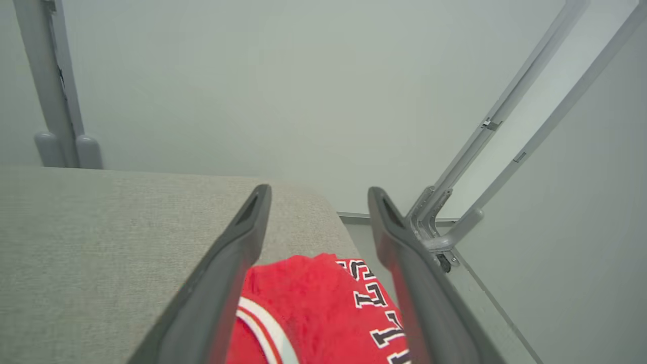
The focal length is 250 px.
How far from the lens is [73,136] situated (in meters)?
0.492

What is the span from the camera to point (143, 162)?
577mm

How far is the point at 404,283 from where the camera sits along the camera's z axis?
0.234 feet

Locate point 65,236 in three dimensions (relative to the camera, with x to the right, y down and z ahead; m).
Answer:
(-0.233, 0.052, 0.215)

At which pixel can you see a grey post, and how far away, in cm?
(51,100), 44.3 cm

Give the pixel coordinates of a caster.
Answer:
(443, 262)

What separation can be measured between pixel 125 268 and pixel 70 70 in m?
0.449

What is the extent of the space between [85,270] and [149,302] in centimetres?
6.1

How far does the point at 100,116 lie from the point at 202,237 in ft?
1.433

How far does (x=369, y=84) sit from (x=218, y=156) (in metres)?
0.424

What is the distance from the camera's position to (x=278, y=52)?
1.713ft

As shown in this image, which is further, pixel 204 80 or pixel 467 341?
pixel 204 80

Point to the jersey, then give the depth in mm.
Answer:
[313, 304], 207 mm

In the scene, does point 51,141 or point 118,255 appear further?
point 51,141

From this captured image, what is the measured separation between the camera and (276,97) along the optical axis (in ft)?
1.899

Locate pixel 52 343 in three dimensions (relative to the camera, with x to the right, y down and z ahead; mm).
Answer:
(-184, 112, 156)

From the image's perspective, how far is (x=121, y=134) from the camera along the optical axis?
1.717ft

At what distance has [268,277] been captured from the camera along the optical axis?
21.1cm

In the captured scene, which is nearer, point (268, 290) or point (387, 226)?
point (387, 226)

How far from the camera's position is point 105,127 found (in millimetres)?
505
